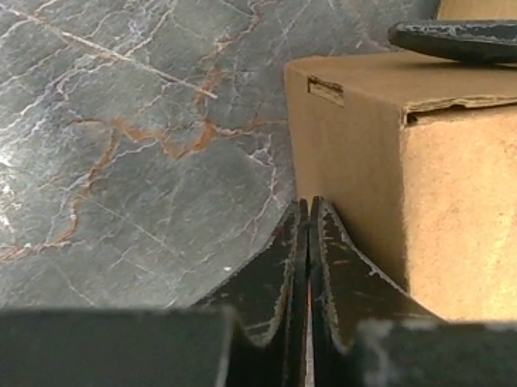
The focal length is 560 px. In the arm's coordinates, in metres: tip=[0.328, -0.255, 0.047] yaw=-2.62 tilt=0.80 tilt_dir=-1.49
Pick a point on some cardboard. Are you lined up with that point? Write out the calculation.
Cardboard: pixel (492, 185)
Spot straight below the gripper: (307, 213)
Offset right in the picture ≈ 0.013 m
Offset up in the picture ≈ 0.019 m
Picture right, in the arm's axes = (cos(yaw), sin(yaw)) = (cos(-2.62), sin(-2.62)) = (-0.867, -0.498)
Picture up, in the arm's axes = (-sin(yaw), cos(yaw)) = (0.498, -0.867)
Move = offset right × picture right + offset up × picture up = 0.013 × (-0.867, -0.498) + 0.019 × (0.498, -0.867) = (-0.002, -0.023) m
New position = tip + move = (0.328, -0.255) + (-0.002, -0.023) = (0.326, -0.278) m
Length of the move = √((-0.002)² + (-0.023)²) = 0.023 m
Lined up (within 0.02 m)? 0.023 ≥ 0.02, so no
